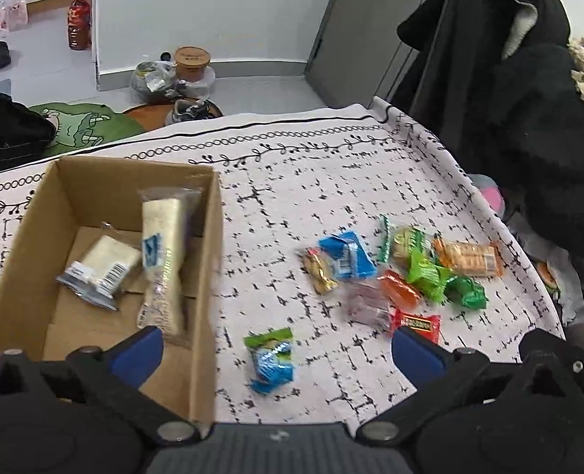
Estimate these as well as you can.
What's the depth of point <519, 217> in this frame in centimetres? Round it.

Approx. 51 cm.

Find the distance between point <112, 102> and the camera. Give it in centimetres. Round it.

Approx. 108 cm.

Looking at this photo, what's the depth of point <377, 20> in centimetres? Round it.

Approx. 106 cm.

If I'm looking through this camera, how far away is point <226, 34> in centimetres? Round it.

Approx. 120 cm.

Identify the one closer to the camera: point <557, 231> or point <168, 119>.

Point <557, 231>.

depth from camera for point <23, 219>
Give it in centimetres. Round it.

Approx. 21 cm.

